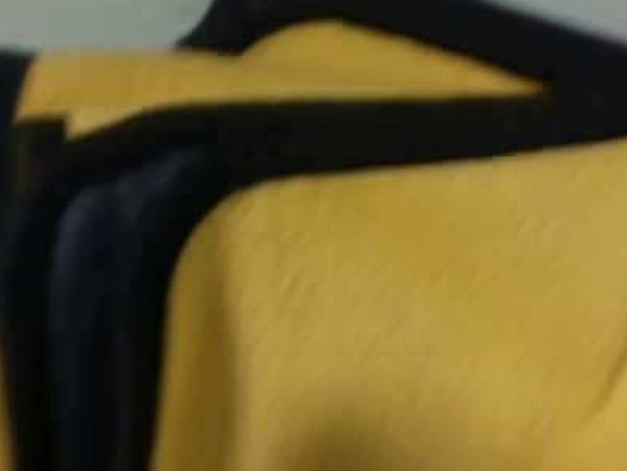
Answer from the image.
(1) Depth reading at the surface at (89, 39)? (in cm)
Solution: 24.2
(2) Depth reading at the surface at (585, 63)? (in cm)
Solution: 23.5
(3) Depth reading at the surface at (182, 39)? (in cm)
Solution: 24.0
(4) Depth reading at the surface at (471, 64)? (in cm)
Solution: 23.5
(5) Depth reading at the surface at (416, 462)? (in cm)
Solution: 18.6
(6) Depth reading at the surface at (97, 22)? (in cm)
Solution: 24.3
